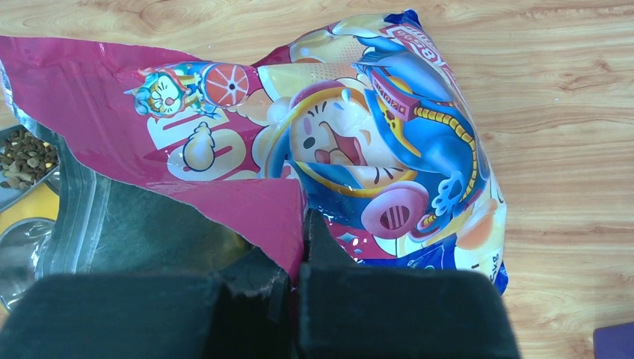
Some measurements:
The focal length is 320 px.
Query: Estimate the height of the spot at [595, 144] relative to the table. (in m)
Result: Its height is 0.000 metres.
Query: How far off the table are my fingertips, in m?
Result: The tips are 0.244 metres up.
